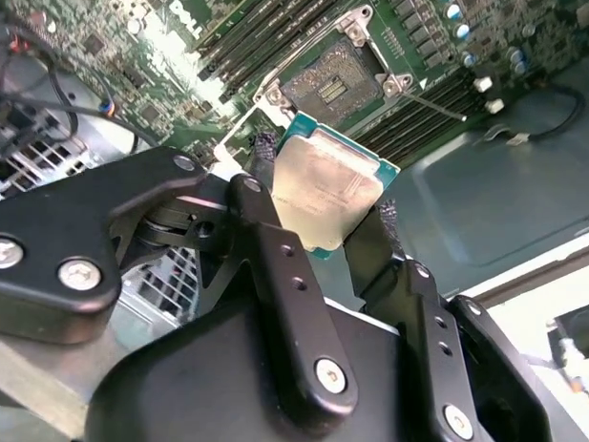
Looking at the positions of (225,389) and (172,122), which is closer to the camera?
(225,389)

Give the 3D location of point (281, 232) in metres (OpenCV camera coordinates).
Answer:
(-0.003, 0.003, 0.093)

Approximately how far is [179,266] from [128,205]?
0.292 metres

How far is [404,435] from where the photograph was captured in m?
0.068

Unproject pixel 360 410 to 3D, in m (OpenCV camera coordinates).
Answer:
(0.012, 0.034, 0.067)

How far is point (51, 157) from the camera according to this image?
29.8 cm

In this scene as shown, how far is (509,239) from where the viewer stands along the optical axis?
207 mm

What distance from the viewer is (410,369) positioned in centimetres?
8.1

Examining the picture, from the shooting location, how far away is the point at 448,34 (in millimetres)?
258

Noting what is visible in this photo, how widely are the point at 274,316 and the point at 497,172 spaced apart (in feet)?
0.762

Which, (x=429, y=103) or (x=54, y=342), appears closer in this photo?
(x=54, y=342)

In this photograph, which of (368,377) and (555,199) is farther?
(555,199)

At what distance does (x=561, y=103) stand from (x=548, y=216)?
98 millimetres

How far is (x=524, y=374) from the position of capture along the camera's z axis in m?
0.093

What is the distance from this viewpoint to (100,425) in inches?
1.94

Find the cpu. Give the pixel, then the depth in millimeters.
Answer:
[328, 189], 143 millimeters

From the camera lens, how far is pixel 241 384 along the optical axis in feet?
0.199

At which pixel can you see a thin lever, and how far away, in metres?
(433, 107), 0.285 metres

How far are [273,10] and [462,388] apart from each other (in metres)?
0.247
